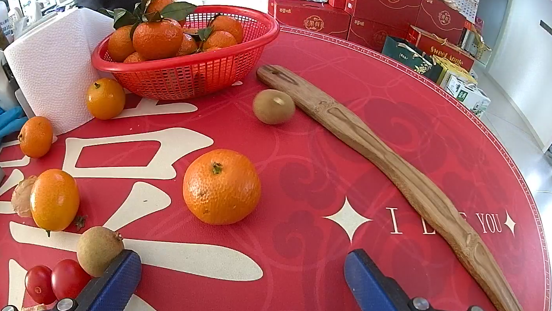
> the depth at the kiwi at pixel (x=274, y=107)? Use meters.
0.155 meters
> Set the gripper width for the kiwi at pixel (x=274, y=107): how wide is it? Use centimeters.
2.9 centimeters
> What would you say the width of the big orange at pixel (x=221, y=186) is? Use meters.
0.037 meters
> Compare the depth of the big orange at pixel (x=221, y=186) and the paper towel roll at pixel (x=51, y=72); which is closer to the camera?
the big orange
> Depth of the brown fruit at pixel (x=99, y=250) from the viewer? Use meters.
0.094 meters
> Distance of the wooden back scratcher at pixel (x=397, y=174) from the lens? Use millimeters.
136 millimeters
